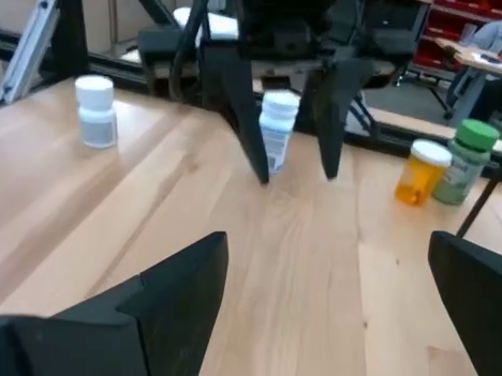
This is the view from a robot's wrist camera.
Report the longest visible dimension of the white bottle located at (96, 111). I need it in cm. Around 7 cm.
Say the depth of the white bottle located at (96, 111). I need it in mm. Around 346 mm.
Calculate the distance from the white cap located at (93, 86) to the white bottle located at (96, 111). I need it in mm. Around 26 mm.
